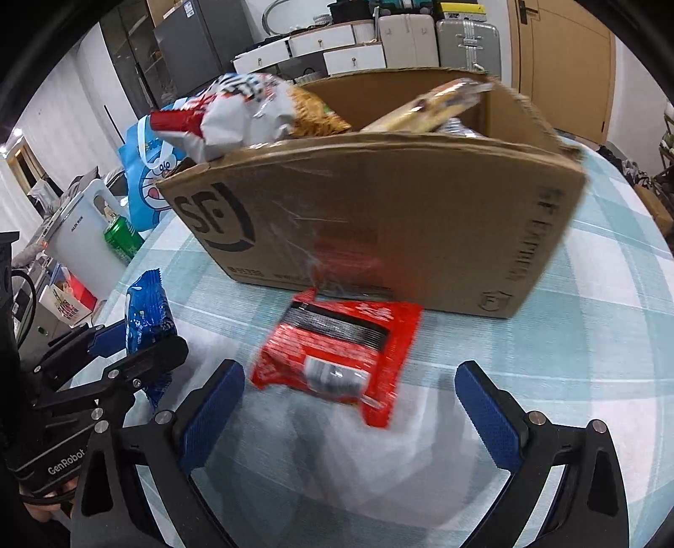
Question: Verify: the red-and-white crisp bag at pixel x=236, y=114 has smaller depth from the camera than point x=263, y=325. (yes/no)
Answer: Yes

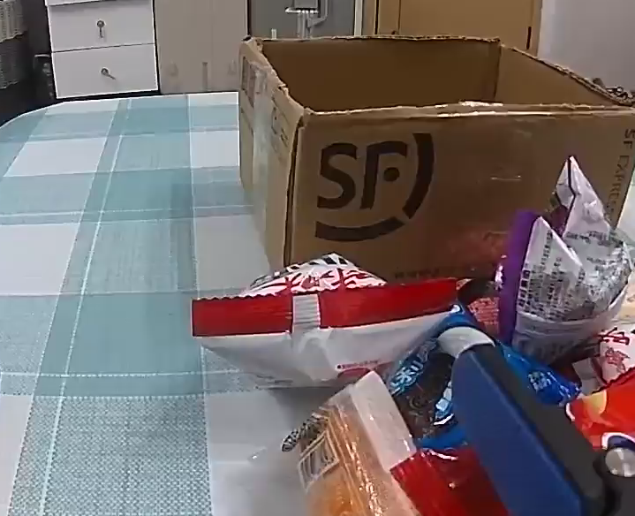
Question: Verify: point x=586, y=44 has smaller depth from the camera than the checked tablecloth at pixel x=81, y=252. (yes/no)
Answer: No

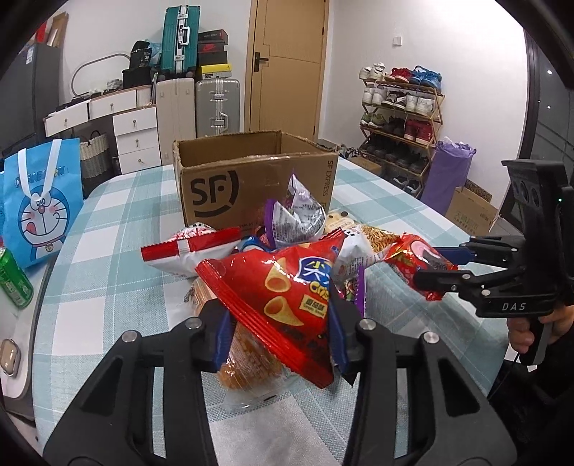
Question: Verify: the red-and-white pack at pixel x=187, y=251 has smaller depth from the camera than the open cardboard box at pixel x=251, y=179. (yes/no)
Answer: Yes

